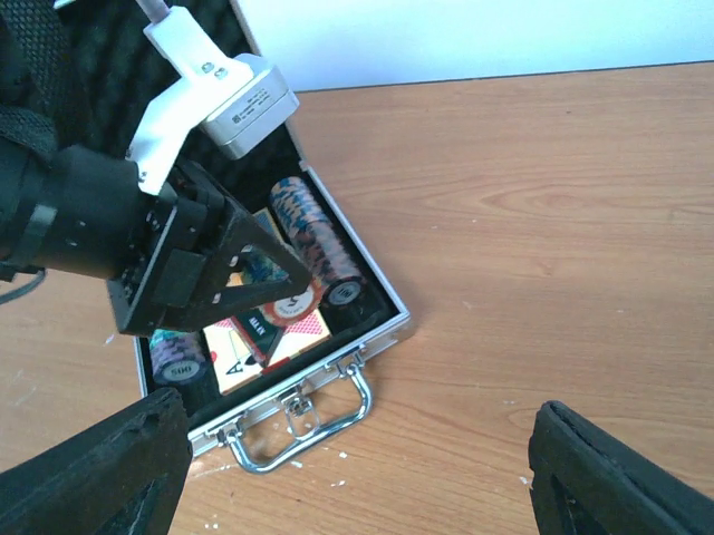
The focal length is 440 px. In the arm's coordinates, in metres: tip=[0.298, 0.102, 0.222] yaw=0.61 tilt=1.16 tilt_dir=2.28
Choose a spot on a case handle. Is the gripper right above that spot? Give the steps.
Case handle: at (231, 437)
Where the gripper would land: (448, 532)
Error right in the image ~ -0.137 m
Error up in the image ~ 0.057 m
Image right, in the arm's axes = (cos(yaw), sin(yaw)) = (cos(0.61), sin(0.61)) = (0.820, 0.573)
Image up, in the arm's axes = (-sin(yaw), cos(yaw)) = (-0.573, 0.820)
Move = error right * image right + error up * image up = -0.137 * (0.820, 0.573) + 0.057 * (-0.573, 0.820) = (-0.145, -0.032) m
Goal = tip + move = (0.298, 0.102) + (-0.145, -0.032) = (0.153, 0.070) m
Distance to move = sqrt((-0.145)**2 + (-0.032)**2) = 0.148 m
Lined up (within 0.02 m)? 0.148 >= 0.02, so no
